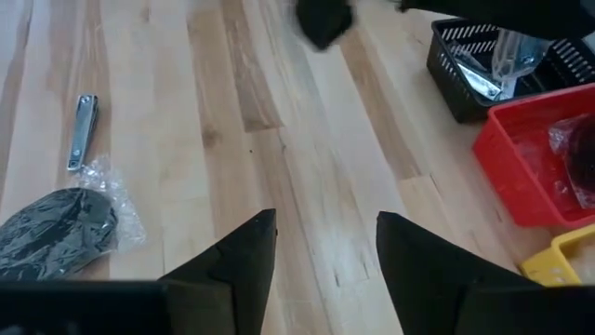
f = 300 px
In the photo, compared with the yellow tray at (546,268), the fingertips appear higher.
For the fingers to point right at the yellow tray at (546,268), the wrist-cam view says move down.
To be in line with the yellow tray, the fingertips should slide 184 millimeters right.
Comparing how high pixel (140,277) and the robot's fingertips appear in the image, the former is lower.
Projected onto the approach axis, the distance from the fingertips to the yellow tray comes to 98 millimeters.
